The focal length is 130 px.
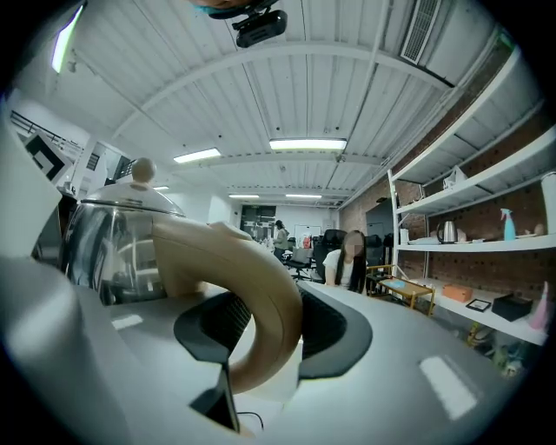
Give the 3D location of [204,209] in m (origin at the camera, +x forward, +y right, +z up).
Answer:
(4.078, -2.420, 0.310)

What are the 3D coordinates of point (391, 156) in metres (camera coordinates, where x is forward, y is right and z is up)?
(1.847, 2.111, 1.135)

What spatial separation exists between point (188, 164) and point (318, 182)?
377.2 centimetres

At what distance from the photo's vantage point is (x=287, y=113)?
1655 mm

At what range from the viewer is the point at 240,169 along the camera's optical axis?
11.500 ft

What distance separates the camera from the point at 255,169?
3494 millimetres

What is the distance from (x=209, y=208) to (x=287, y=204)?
8.751 feet

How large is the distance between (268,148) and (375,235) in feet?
8.564

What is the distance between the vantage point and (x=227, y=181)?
14.316ft

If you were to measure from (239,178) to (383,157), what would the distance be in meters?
3.959

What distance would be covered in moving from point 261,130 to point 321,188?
9.491 feet

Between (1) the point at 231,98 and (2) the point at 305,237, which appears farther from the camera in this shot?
(2) the point at 305,237

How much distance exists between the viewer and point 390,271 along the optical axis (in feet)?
4.103

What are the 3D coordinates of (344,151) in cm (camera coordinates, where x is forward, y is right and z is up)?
(234.8, 137.3, 135.8)

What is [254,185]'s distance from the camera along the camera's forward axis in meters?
4.621

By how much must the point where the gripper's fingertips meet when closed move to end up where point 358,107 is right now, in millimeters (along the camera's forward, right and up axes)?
(1185, 1105, 1553)

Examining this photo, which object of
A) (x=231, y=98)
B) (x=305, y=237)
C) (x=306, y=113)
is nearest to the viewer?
(x=231, y=98)

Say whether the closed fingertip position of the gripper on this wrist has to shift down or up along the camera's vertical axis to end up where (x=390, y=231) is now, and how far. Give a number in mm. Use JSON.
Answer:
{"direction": "down", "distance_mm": 154}

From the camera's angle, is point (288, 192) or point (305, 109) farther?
point (288, 192)

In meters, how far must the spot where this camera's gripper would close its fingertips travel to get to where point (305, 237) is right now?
3.215

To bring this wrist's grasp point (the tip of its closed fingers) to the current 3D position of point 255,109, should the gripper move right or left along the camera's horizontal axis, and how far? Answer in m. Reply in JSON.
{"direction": "left", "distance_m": 0.306}

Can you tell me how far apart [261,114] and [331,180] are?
2721 mm

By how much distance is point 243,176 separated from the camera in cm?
394.0

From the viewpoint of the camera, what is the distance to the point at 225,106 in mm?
1529

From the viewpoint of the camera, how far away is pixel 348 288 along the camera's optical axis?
101.9 centimetres

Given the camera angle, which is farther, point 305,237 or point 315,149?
point 305,237

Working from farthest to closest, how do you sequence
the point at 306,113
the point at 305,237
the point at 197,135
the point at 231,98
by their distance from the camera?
the point at 305,237 > the point at 197,135 > the point at 306,113 > the point at 231,98
